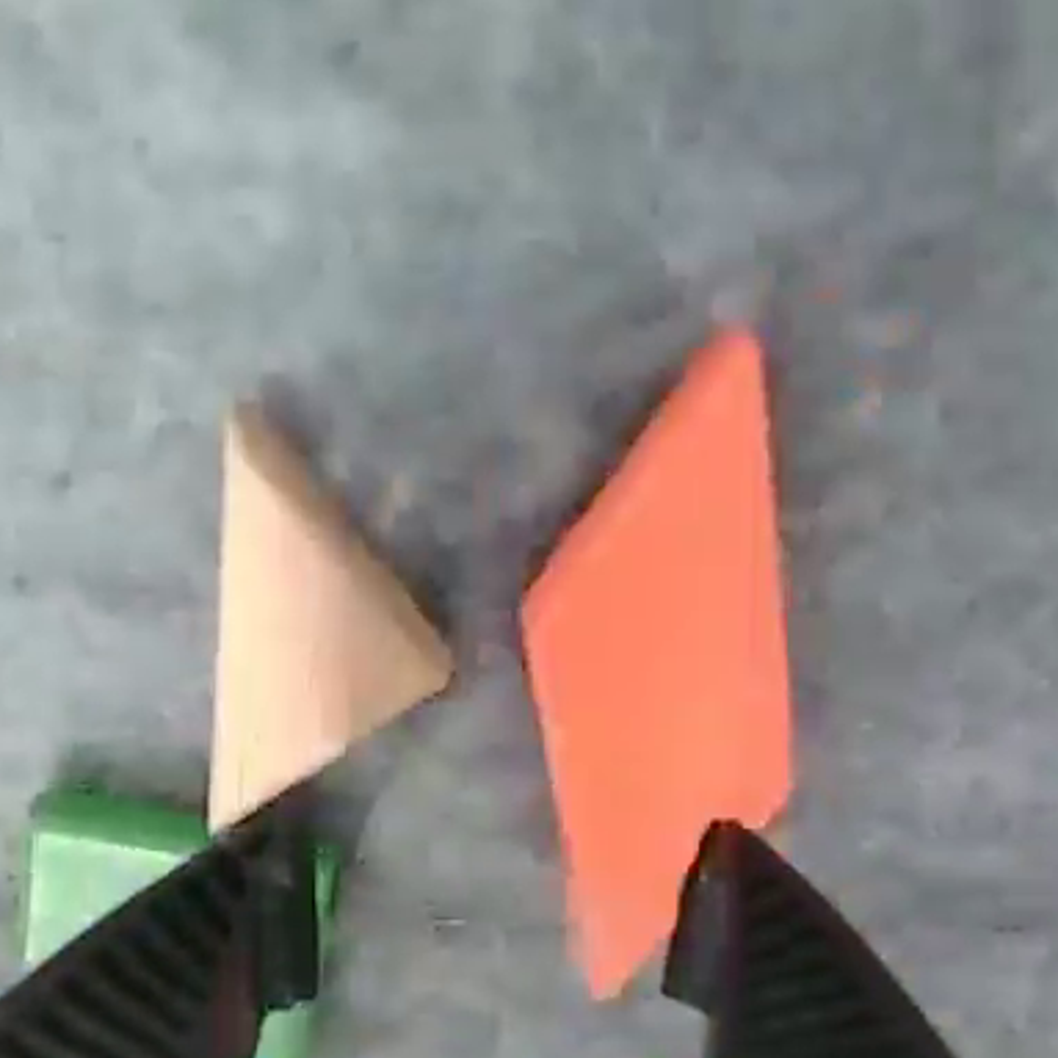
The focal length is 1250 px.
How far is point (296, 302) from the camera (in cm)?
12.3
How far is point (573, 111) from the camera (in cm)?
11.4
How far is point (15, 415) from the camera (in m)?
0.130
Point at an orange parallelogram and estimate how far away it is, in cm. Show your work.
Location: (664, 636)
Opposite edges: (527, 675), (786, 654)
Span in pixels = √((786 - 527)² + (675 - 654)²) = 260 px
Physical span ≈ 2.8 cm
Distance from the camera = focal length × physical span / span in pixels = 1250 × 2.8 / 260 = 13.5 cm
